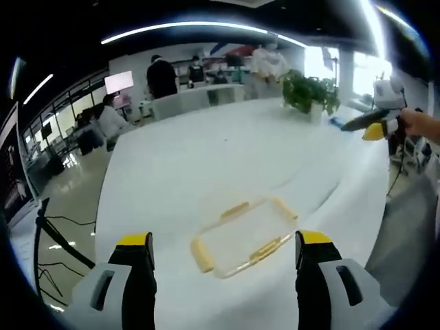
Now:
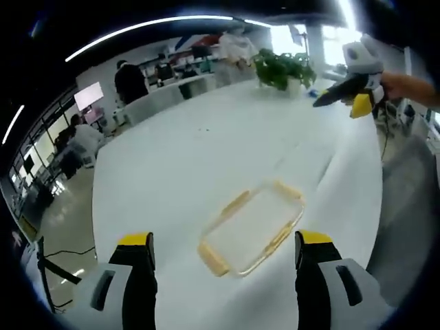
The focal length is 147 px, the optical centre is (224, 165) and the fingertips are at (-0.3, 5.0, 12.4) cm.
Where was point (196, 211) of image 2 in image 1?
[197, 211]
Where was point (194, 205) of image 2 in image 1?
[197, 206]
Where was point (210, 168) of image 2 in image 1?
[220, 175]
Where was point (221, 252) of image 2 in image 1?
[211, 252]
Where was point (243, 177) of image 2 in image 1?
[247, 189]
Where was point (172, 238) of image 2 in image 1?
[170, 230]
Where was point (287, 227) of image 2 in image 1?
[275, 242]
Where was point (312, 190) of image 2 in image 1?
[310, 213]
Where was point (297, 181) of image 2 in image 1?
[297, 202]
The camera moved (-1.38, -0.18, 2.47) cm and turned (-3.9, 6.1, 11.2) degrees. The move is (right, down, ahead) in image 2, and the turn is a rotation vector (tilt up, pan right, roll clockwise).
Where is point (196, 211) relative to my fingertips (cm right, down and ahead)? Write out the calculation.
In image 1: (197, 211)
Lens distortion: small
Without the rotation = (197, 211) rotated by (3.9, -6.1, -11.2) degrees = (190, 207)
Disparity in x = 190 − 196 = -6 px, too small to triangulate
Depth by eye ≈ 27.4 cm
Right of the camera ≈ -5.5 cm
Down from the camera ≈ 9.1 cm
Offset = (right, down, depth) − fingertips = (-5.5, 9.1, 27.4) − (-0.3, 5.0, 12.4) = (-5.2, 4.1, 15.0) cm
Between the fingers? no
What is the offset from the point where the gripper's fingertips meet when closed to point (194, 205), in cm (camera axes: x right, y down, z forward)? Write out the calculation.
In image 1: (197, 206)
Lens distortion: small
Without the rotation = (197, 206) rotated by (3.9, -6.1, -11.2) degrees = (189, 202)
Disparity in x = 189 − 194 = -5 px, too small to triangulate
Depth by eye ≈ 28.4 cm
Right of the camera ≈ -6.1 cm
Down from the camera ≈ 8.2 cm
Offset = (right, down, depth) − fingertips = (-6.1, 8.2, 28.4) − (-0.3, 5.0, 12.4) = (-5.8, 3.2, 16.0) cm
Between the fingers? no
